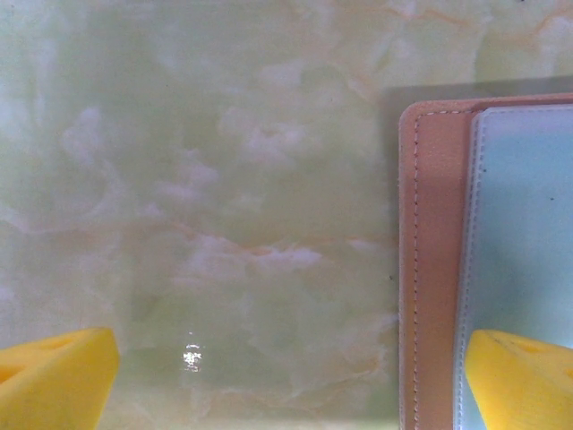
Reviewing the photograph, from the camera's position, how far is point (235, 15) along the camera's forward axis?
9.1cm

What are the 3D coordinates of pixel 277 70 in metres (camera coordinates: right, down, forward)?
(-0.002, -0.038, 0.092)

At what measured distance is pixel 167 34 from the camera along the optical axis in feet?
0.30

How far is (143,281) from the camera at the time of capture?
0.10 meters

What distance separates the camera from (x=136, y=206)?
0.313ft

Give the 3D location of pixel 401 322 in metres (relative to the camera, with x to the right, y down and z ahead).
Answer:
(0.032, 0.030, 0.097)

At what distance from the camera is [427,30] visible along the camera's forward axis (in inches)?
3.58

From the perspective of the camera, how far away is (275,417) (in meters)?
0.10

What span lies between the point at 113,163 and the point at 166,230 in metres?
0.02

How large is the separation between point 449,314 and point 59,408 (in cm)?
9.3

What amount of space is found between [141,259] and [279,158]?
0.154 ft

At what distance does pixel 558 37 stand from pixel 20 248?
0.15m

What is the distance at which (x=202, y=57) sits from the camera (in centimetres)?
9.2

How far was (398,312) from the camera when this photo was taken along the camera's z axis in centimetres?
9.8

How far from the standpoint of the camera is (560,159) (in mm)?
82

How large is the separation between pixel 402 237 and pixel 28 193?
102 mm

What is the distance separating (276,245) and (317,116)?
0.04 m

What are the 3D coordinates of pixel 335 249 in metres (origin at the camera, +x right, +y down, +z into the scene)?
(0.013, 0.009, 0.096)
